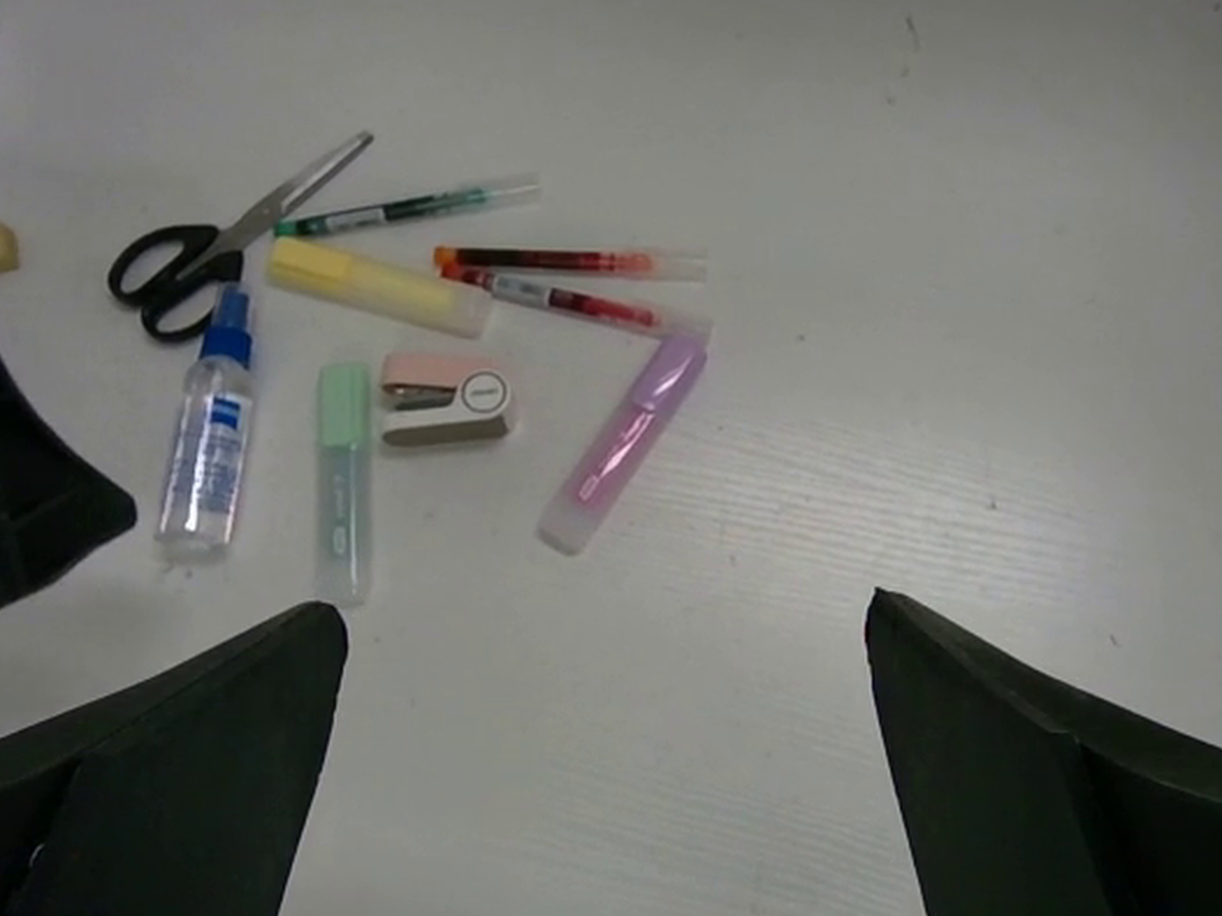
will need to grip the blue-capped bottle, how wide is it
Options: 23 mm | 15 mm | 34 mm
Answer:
34 mm
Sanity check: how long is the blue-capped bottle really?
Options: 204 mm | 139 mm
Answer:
139 mm
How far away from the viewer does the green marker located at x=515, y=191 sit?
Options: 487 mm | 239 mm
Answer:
487 mm
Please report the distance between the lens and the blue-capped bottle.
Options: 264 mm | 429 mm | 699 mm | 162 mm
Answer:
429 mm
